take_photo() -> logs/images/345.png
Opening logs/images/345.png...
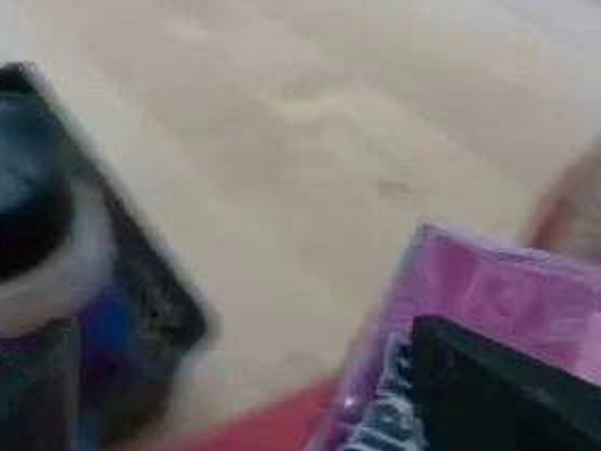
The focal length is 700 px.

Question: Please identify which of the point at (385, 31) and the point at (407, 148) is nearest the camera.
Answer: The point at (407, 148).

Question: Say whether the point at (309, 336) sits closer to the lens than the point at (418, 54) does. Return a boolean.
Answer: True

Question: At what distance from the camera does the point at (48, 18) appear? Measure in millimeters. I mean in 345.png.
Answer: 358 mm.

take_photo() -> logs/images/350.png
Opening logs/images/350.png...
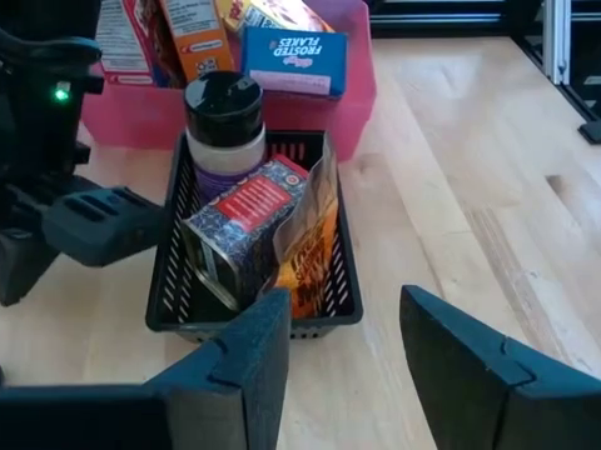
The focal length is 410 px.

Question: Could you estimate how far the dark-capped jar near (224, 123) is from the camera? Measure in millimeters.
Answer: 222 mm.

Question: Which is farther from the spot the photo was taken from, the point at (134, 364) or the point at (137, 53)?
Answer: The point at (137, 53).

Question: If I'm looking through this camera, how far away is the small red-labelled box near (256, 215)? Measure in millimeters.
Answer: 232 mm.

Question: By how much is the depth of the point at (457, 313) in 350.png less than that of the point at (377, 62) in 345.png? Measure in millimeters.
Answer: 246 mm.

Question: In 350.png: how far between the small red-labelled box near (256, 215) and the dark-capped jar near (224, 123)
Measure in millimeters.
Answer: 54 mm.

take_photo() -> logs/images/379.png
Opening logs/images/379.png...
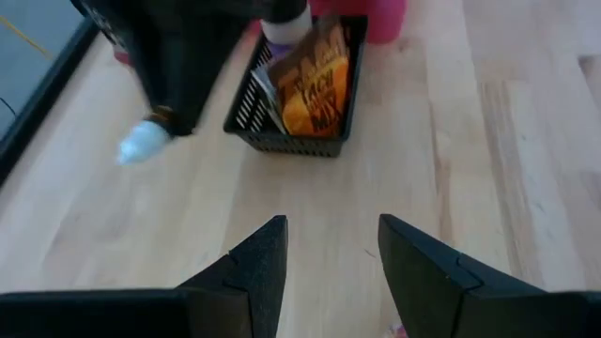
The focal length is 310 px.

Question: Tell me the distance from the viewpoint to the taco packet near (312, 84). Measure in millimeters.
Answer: 232 mm.

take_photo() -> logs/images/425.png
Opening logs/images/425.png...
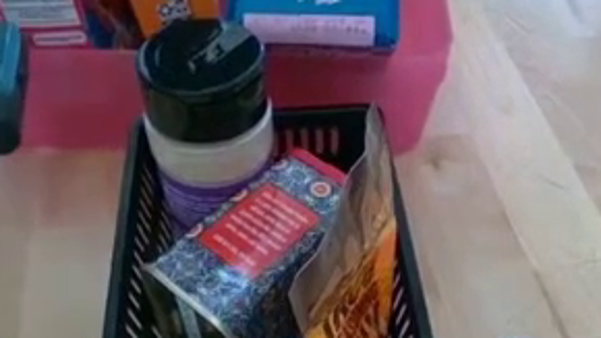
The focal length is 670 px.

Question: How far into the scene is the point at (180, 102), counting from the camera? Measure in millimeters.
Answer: 230 mm.

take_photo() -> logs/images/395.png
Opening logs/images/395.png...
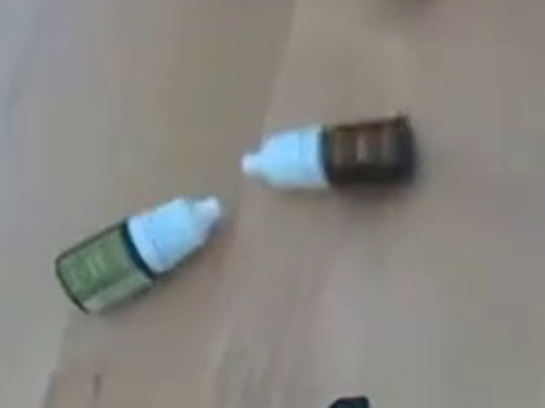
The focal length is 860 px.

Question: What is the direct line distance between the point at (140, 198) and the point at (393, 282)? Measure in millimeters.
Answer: 87 mm.

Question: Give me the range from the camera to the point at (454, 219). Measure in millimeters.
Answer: 229 mm.

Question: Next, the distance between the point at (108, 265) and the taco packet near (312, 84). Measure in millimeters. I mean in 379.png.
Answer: 252 mm.

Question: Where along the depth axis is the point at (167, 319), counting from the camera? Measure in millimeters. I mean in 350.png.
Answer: 218 mm.

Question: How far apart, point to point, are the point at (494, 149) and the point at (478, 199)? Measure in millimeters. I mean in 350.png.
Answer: 74 mm.

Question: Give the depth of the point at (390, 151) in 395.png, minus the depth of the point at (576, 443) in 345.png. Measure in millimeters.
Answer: 153 mm.

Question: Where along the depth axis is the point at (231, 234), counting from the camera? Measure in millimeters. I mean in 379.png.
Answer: 277 mm.

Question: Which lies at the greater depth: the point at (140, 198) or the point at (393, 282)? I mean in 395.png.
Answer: The point at (140, 198).

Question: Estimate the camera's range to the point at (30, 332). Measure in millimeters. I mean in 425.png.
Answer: 292 mm.

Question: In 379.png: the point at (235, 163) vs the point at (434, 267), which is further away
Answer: The point at (235, 163).

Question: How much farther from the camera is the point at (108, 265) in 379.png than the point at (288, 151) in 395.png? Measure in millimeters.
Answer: 44 mm.

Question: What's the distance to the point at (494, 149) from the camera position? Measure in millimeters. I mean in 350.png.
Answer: 384 mm.

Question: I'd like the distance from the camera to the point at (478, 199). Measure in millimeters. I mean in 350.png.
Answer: 342 mm.

